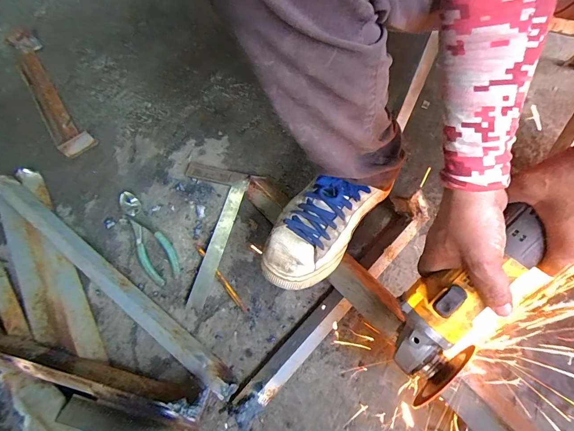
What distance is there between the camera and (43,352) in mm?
476

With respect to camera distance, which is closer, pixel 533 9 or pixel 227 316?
pixel 533 9

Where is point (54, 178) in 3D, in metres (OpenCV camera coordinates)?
(-0.475, -0.076, 0.688)

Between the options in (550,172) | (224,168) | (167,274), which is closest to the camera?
(550,172)

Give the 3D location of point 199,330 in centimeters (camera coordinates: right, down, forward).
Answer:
(-13.1, 17.2, 50.2)

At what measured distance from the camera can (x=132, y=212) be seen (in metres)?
0.60

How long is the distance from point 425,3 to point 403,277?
35.9cm

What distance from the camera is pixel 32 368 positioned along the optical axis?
0.43 meters

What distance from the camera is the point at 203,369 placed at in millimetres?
458

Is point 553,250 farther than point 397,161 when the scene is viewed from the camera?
No

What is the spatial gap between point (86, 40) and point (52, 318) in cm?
75.2

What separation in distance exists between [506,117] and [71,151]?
0.75 meters

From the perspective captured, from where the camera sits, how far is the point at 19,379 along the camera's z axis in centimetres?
45.5

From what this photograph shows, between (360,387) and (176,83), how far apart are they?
0.71m

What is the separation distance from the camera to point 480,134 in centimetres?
27.1

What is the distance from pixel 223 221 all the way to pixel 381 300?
288 mm

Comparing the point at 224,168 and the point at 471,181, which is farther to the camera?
the point at 224,168

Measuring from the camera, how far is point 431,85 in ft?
2.11

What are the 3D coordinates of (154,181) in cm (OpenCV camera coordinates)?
(-25.2, -6.4, 64.0)

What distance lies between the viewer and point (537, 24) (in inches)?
9.40

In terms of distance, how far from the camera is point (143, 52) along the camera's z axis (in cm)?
83.1

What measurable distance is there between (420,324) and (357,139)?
0.656ft

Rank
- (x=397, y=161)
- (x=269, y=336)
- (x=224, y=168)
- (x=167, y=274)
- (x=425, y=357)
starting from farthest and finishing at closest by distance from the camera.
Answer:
1. (x=224, y=168)
2. (x=167, y=274)
3. (x=269, y=336)
4. (x=397, y=161)
5. (x=425, y=357)
